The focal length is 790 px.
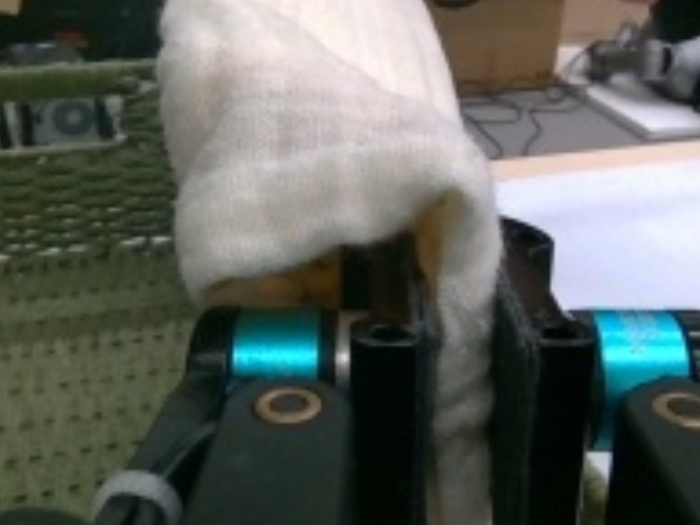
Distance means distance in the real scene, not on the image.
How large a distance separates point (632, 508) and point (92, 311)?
391 mm

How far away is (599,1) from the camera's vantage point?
116.26 inches

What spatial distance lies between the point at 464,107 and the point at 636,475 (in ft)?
8.620

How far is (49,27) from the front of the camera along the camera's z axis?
2690 mm

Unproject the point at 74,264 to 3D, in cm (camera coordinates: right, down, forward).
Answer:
(-16.0, 0.1, 46.3)

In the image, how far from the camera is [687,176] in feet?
2.080

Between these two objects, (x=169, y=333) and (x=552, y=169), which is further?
(x=552, y=169)

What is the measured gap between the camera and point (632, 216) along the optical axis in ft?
1.874

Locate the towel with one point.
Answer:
(319, 118)

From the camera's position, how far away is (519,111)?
2615mm

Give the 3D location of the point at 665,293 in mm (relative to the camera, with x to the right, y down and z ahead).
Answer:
(194, 19, 484)

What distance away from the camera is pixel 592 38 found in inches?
118.83

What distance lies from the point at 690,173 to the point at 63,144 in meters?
0.480

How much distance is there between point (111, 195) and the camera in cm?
46.2

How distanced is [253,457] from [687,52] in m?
2.812

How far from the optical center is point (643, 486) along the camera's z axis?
0.219 ft

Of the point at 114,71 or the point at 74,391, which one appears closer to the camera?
the point at 74,391

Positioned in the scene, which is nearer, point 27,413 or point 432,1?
point 27,413
